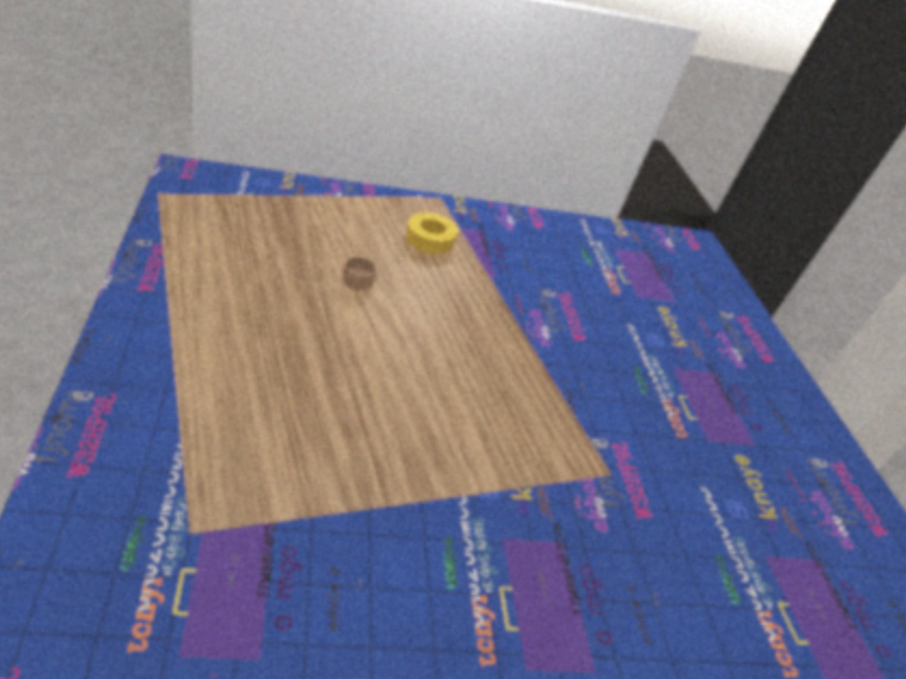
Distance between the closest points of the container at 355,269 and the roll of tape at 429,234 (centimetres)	8 cm
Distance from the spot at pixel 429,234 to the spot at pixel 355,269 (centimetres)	11 cm
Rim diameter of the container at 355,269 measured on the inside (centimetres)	3 cm
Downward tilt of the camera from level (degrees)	39°
